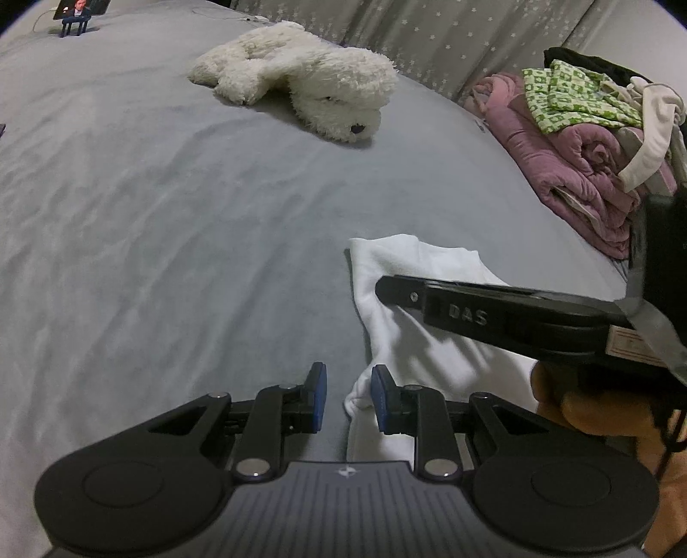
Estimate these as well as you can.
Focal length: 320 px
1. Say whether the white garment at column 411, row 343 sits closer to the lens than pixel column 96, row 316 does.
No.
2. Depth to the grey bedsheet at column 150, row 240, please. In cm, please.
16.1 centimeters.
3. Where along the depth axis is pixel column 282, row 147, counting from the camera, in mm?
284 millimeters.
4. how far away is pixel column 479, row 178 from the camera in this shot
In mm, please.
520 millimeters.
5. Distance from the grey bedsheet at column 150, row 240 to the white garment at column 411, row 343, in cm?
17.1 centimeters.
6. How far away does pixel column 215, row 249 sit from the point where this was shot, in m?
0.180 meters.
